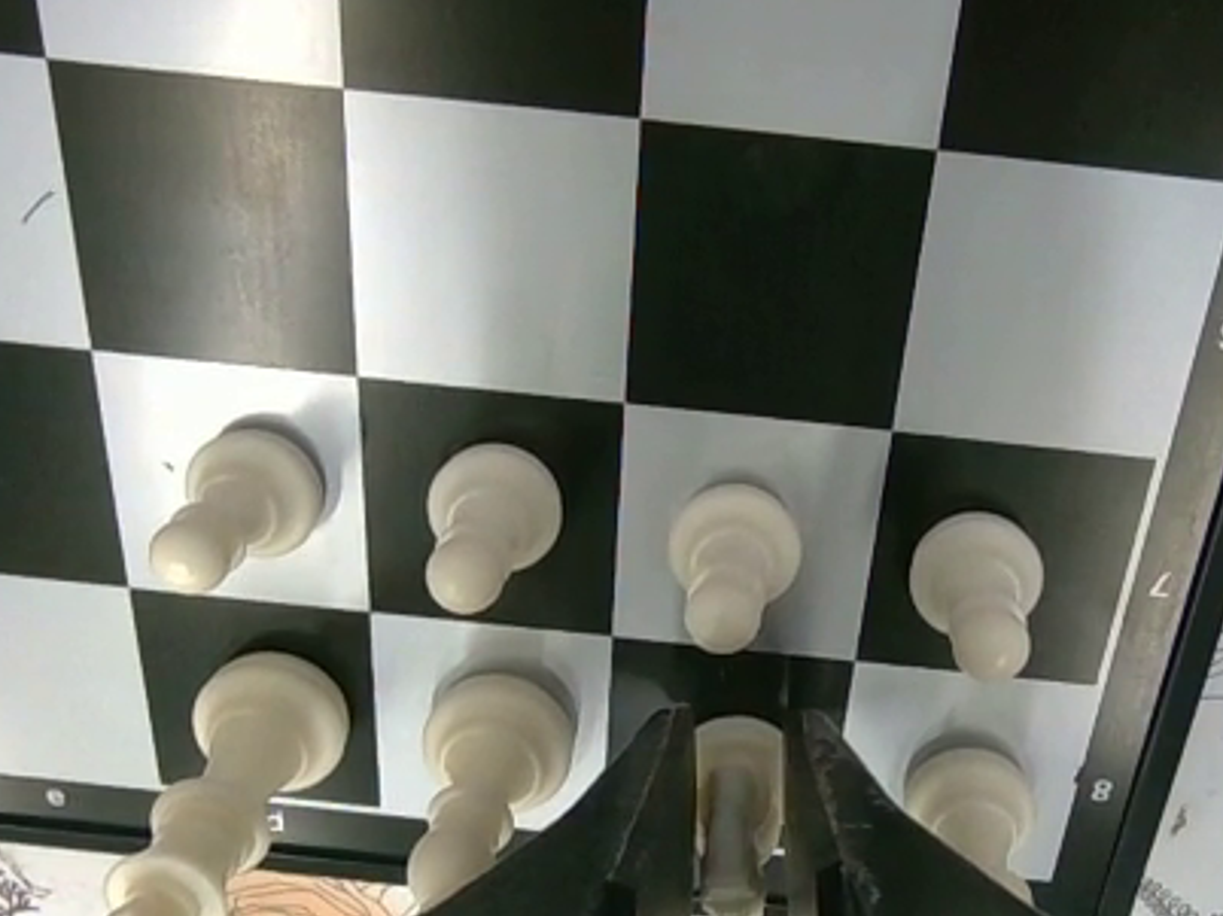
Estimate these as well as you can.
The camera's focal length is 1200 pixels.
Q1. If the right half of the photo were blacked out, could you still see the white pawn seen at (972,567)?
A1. no

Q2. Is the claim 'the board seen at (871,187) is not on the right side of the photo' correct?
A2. no

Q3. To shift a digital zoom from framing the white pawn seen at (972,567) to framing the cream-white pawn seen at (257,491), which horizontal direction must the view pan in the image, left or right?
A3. left

